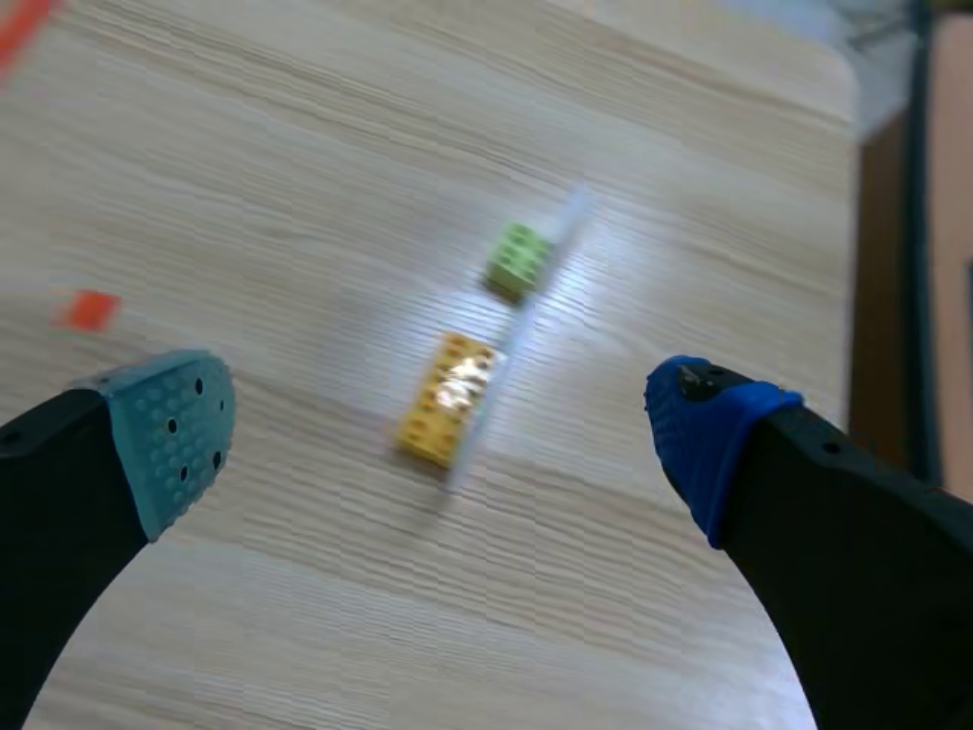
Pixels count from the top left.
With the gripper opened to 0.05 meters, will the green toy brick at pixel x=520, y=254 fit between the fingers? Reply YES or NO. YES
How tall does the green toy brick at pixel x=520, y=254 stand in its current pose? It's 0.020 meters tall.
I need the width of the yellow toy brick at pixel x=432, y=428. The yellow toy brick at pixel x=432, y=428: about 0.032 meters.
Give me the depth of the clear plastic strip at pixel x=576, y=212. I'd say 0.389 meters.
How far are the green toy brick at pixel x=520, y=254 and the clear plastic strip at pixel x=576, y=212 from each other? About 0.067 meters, straight-line.
